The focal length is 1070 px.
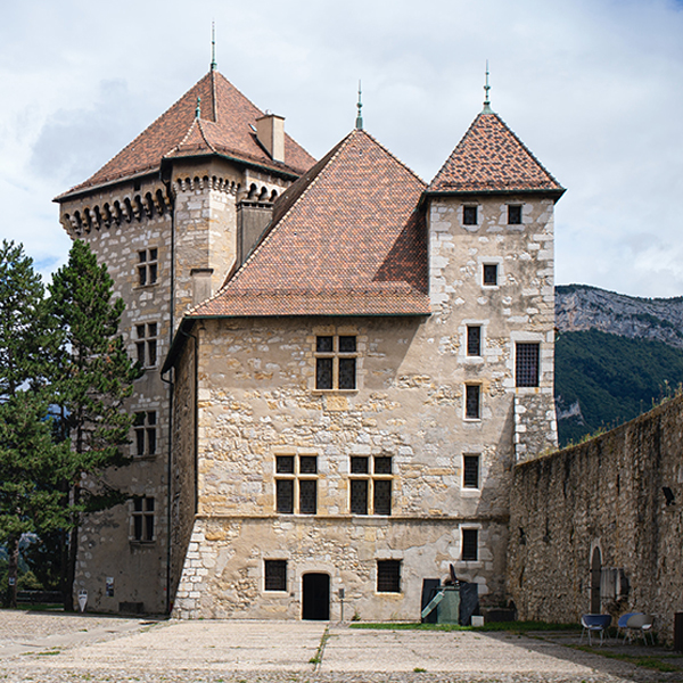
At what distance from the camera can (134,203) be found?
4031 cm

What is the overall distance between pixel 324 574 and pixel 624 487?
10.8m

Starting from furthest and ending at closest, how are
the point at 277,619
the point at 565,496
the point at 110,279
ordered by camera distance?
the point at 110,279, the point at 277,619, the point at 565,496

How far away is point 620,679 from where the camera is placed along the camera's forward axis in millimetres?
12664

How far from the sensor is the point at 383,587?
2788 centimetres

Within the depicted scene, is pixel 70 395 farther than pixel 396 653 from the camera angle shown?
Yes

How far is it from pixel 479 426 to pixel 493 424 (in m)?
0.37

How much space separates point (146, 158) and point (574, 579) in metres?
25.2

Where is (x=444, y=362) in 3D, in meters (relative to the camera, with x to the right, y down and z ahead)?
(2.80, 0.57, 29.05)

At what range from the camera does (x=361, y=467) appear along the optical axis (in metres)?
28.7

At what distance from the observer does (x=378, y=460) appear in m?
28.7

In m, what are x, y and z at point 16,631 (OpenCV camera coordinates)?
(-7.08, 6.31, 23.33)

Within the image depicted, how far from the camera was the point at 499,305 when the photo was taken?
29.3 meters

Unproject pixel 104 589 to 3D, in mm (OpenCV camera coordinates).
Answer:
(-8642, 9015, 38969)

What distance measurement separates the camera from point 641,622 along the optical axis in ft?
56.0

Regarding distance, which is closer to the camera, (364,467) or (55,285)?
(364,467)

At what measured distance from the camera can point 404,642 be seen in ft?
63.9

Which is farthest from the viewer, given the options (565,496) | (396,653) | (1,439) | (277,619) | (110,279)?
(110,279)

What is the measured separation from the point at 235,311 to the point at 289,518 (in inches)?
226

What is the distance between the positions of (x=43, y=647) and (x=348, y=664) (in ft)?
21.7

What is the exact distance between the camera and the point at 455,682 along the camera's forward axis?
12.9 meters

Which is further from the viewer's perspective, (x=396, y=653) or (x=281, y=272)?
(x=281, y=272)

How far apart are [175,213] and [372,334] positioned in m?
13.0
